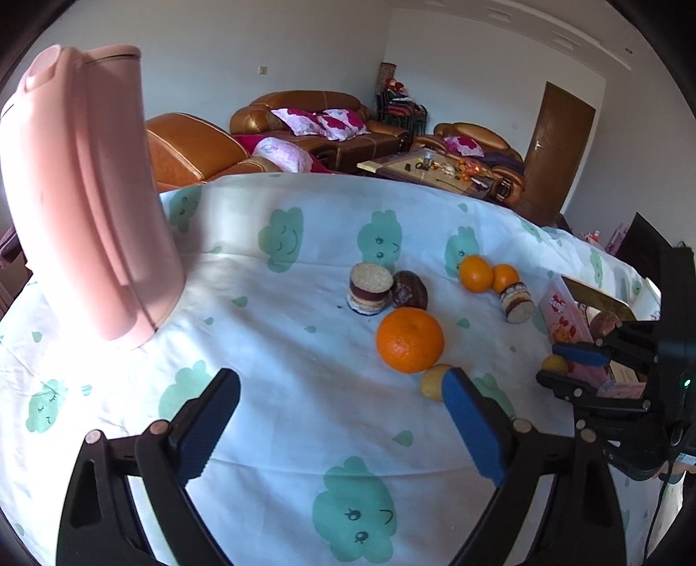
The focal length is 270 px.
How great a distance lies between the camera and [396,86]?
306.2 cm

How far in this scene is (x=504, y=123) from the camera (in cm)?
281.7

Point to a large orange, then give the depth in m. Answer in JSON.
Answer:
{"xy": [410, 340], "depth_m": 0.166}

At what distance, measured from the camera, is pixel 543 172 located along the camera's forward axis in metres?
2.912

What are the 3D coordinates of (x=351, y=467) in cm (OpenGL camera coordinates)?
(0.6, -9.6, -12.9)

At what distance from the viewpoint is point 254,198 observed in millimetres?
241

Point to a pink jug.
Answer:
[87, 196]

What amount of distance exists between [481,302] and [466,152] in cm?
344.6

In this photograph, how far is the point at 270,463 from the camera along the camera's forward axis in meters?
0.125

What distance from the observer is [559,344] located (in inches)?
6.85

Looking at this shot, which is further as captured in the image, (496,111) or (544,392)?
(496,111)

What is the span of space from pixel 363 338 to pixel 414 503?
12.4 cm

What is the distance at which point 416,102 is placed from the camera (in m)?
3.281

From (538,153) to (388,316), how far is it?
180.61 inches

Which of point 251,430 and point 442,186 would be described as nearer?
point 251,430

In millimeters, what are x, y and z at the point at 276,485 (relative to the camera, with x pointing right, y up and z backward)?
(-35, -103, -117)

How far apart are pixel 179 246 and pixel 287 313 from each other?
0.153m

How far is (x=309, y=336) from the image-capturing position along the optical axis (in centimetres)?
19.4

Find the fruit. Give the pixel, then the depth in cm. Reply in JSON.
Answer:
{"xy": [555, 364], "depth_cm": 16.8}
